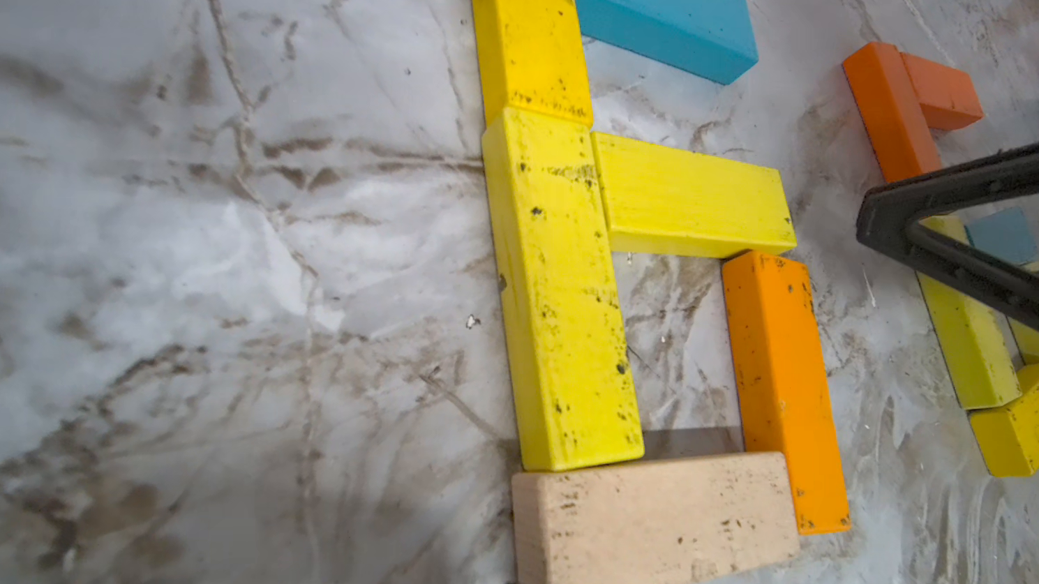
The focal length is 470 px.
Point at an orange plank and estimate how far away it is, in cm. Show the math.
Pixel: (769, 295)
Edges: (739, 401), (827, 386)
Apparent size = √((827 - 739)² + (401 - 386)²) = 89 px
Actual size ≈ 3.1 cm
Depth = focal length · actual size / apparent size = 470 · 3.1 / 89 = 16.4 cm
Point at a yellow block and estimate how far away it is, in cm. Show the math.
Pixel: (578, 420)
Edges: (536, 114), (584, 466)
Apparent size = √((584 - 536)² + (466 - 114)²) = 355 px
Actual size ≈ 8.8 cm
Depth = focal length · actual size / apparent size = 470 · 8.8 / 355 = 11.7 cm
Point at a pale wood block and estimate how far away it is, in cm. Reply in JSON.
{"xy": [625, 531], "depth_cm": 11.4}
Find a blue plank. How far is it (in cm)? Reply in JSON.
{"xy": [653, 8], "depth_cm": 16.3}
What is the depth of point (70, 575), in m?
0.080
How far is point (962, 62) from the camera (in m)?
0.337
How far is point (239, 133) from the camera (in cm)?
10.8
